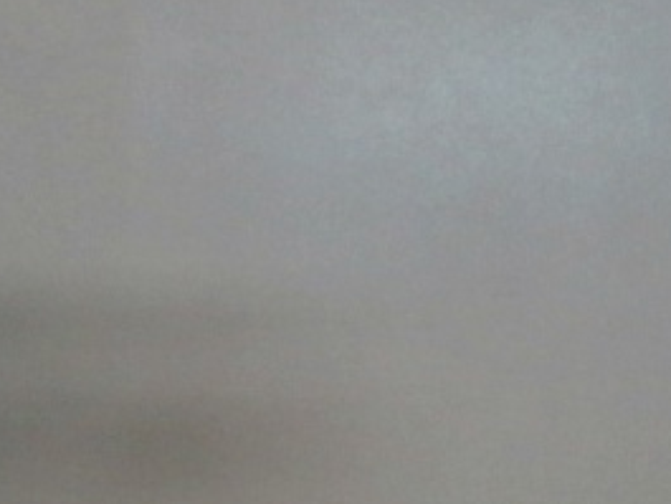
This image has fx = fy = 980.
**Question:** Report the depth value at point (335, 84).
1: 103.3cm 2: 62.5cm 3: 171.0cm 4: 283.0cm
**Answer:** 2

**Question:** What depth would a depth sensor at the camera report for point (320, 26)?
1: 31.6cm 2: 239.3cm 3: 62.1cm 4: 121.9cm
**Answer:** 3

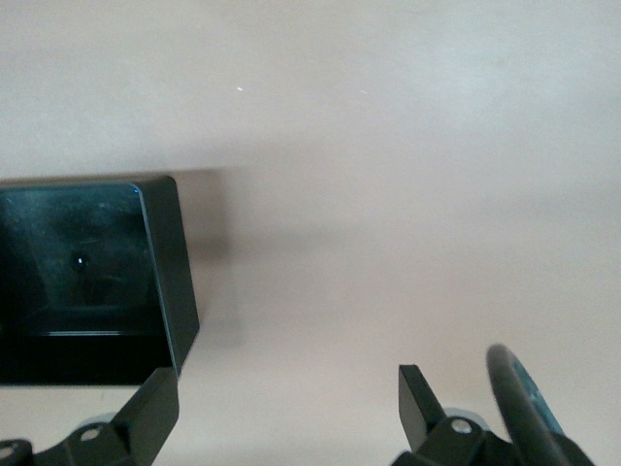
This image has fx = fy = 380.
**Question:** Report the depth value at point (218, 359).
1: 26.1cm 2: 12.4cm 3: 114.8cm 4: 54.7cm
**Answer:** 4

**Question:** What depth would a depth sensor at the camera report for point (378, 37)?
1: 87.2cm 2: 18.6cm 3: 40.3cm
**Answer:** 3

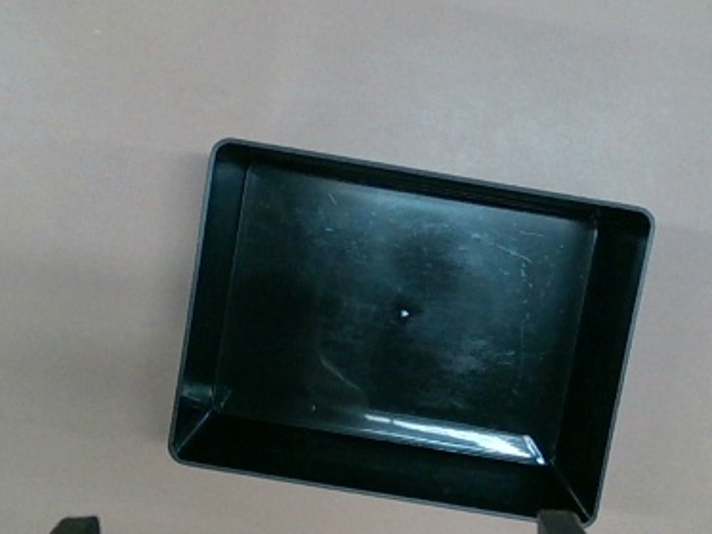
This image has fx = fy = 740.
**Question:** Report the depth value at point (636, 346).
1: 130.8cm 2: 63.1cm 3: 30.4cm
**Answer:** 2

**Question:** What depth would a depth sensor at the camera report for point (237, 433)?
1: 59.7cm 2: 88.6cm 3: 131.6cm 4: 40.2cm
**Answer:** 1

